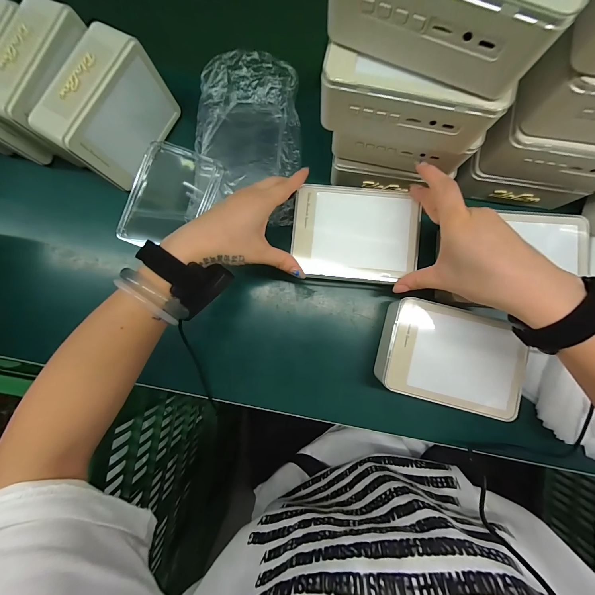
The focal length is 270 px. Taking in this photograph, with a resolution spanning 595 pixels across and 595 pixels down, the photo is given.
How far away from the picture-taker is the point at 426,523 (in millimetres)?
216

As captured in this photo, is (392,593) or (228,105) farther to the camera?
(228,105)

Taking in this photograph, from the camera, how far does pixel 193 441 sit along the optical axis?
621 millimetres

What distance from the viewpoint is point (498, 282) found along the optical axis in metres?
0.22

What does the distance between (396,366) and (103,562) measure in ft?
0.91

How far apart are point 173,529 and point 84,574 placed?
1.731ft

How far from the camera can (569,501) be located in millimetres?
567

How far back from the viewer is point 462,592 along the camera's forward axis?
0.548ft

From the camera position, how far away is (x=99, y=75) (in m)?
0.27

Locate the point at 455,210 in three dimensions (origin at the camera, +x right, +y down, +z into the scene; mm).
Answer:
(135, -75, 234)

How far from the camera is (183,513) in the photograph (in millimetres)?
598

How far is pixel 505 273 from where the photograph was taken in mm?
215

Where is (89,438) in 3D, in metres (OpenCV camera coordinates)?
(-0.168, 0.114, 0.221)

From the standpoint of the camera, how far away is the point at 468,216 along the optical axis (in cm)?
23.2

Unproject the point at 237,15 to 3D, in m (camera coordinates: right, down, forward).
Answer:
(-0.147, -0.687, 0.665)

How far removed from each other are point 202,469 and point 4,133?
695 mm

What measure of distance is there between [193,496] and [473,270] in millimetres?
739

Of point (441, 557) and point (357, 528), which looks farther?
point (357, 528)

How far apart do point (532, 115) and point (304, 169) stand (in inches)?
8.13

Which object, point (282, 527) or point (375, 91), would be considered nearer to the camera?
point (375, 91)

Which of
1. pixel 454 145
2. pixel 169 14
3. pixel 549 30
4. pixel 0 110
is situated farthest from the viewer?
pixel 169 14

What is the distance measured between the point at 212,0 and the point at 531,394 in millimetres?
985

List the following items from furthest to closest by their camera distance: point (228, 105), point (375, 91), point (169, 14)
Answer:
point (169, 14) > point (228, 105) > point (375, 91)
